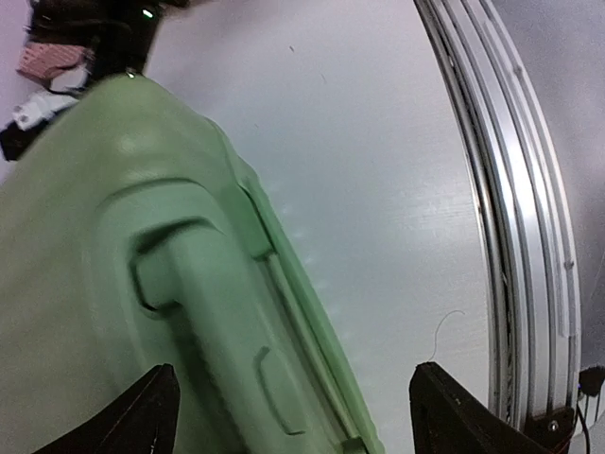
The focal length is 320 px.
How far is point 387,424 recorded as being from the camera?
307 mm

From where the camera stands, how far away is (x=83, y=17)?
0.178 m

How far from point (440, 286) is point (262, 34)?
37.9 centimetres

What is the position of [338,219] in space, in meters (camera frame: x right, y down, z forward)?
(0.048, -0.001, 0.339)

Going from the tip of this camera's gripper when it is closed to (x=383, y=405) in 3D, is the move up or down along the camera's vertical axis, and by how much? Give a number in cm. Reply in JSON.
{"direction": "down", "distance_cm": 15.3}

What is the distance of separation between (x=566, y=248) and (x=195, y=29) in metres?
0.567

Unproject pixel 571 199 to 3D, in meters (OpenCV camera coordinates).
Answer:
(0.318, -0.025, 0.272)

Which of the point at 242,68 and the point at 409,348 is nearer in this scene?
the point at 409,348

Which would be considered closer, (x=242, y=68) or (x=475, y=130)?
(x=475, y=130)

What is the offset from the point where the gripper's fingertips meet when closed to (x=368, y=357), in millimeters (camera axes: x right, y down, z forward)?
(81, 94, 226)

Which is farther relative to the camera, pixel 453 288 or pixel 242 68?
pixel 242 68

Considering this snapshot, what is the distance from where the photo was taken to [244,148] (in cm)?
37.0

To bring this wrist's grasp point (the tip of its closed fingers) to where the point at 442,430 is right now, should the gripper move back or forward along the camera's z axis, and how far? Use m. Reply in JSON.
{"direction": "back", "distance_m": 0.021}

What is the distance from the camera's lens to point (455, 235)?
31.0 centimetres

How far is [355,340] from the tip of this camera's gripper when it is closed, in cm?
25.2

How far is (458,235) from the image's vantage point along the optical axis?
309 mm

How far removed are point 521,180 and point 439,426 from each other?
0.318m

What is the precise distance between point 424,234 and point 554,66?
0.289m

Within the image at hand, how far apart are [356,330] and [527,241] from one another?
0.692 ft

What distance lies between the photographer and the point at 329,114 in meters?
0.351

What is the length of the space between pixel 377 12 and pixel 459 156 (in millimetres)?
215

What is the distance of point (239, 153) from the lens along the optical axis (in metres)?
0.371

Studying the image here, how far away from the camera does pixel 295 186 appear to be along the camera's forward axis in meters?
0.352

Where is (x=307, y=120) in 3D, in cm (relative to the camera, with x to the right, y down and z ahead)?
(1.6, -11.5, 35.6)

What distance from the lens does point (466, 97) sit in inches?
12.32
